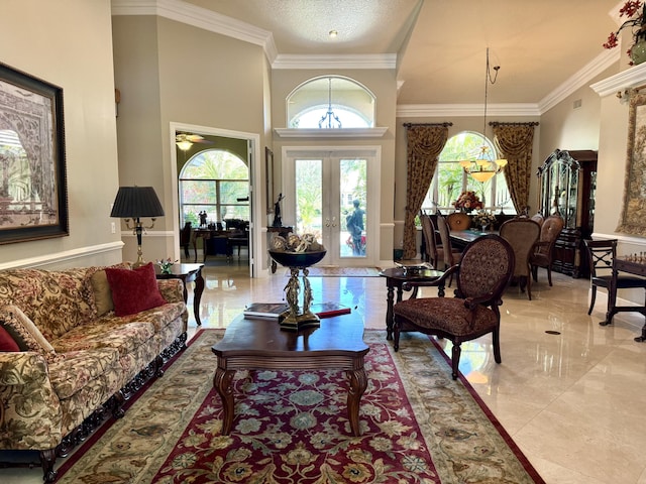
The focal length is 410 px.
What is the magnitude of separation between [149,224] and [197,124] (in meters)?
1.65

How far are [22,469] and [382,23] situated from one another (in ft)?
22.7

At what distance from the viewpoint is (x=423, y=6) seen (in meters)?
5.98

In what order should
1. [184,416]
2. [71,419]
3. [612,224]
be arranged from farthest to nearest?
[612,224] → [184,416] → [71,419]

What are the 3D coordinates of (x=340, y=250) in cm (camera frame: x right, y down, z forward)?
(36, 18, 845)

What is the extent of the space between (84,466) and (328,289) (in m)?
4.36

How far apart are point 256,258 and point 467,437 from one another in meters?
5.26

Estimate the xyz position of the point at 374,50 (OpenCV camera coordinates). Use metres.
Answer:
(0.96, -3.53, 7.61)

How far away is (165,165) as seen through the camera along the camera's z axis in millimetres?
5875

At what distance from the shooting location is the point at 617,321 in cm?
466

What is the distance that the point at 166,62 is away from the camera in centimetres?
581

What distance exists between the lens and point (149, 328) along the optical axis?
2.98m

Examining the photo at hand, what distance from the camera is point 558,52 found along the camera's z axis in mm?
7215

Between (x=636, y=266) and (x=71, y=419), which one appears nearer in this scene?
(x=71, y=419)

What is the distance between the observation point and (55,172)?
3.43 m

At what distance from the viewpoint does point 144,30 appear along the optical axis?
5.71 meters

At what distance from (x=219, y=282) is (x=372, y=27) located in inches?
192

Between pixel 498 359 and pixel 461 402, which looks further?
pixel 498 359

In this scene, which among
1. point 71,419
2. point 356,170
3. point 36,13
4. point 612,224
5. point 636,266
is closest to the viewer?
point 71,419

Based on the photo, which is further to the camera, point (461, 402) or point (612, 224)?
point (612, 224)

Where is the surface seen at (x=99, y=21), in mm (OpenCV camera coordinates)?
(-2219, -2189, 4090)

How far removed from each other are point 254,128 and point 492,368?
516 centimetres

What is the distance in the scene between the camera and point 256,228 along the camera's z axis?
7.05 metres
